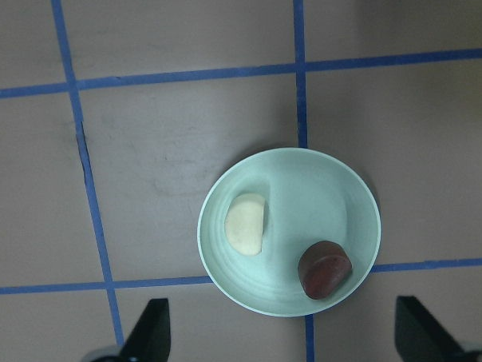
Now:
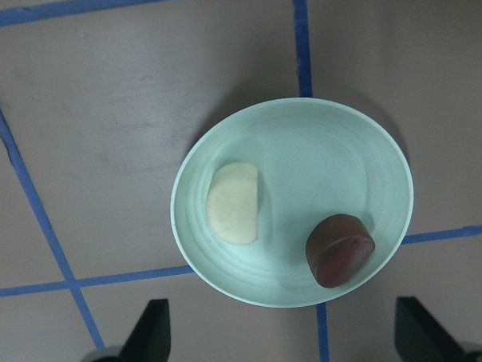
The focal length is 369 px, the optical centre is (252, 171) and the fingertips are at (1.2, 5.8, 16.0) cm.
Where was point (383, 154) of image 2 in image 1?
[359, 196]
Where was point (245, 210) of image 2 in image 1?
[254, 226]
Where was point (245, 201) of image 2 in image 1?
[254, 219]
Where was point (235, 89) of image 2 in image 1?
[253, 140]
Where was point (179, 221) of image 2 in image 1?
[202, 236]
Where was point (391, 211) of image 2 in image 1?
[365, 241]
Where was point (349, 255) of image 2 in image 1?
[331, 271]
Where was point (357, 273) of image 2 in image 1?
[337, 289]
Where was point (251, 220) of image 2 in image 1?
[258, 236]
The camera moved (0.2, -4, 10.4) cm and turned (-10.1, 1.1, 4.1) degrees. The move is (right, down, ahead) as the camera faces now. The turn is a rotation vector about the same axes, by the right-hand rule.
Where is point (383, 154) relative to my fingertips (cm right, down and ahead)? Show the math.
In image 1: (359, 196)
Lens distortion: small
Without the rotation = (359, 196) rotated by (10.1, -1.1, -4.1) degrees = (351, 123)
Shift in x = 351 - 383 = -32 px
Pixels from centre = 351 - 252 = 99 px
Depth = (focal length * move right - pixels from centre * move ahead) / shift = (369 * 0.2 - 99 * 10.4) / (-32) = (73.8 - 1029.6) / (-32) = -955.8 / (-32) = 29.9 cm
Right of the camera = (x - centre x) * depth / focal length = (383 - 252) * 29.9 / 369 = 10.6 cm
Down from the camera = (y - centre y) * depth / focal length = (154 - 171) * 29.9 / 369 = -1.4 cm
From the fingertips = (right, down, depth) - fingertips = (10.6, -1.4, 29.9) - (1.2, 5.8, 16.0) = (9.4, -7.2, 13.9) cm
Is that point where the fingertips would close? no
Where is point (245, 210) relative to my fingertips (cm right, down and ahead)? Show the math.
In image 1: (254, 226)
Lens distortion: small
Without the rotation = (254, 226) rotated by (10.1, -1.1, -4.1) degrees = (248, 161)
Shift in y = 161 - 210 = -49 px
Pixels from centre = 161 - 171 = -10 px
Depth = (focal length * move down - pixels from centre * move ahead) / shift = (369 * (-4) - (-10) * 10.4) / (-49) = (-1476 - (-104)) / (-49) = -1372 / (-49) = 28.0 cm
Right of the camera = (x - centre x) * depth / focal length = (245 - 252) * 28.0 / 369 = -0.5 cm
Down from the camera = (y - centre y) * depth / focal length = (210 - 171) * 28.0 / 369 = 3.0 cm
From the fingertips = (right, down, depth) - fingertips = (-0.5, 3.0, 28.0) - (1.2, 5.8, 16.0) = (-1.7, -2.8, 12.0) cm
Is that point where the fingertips would close? no
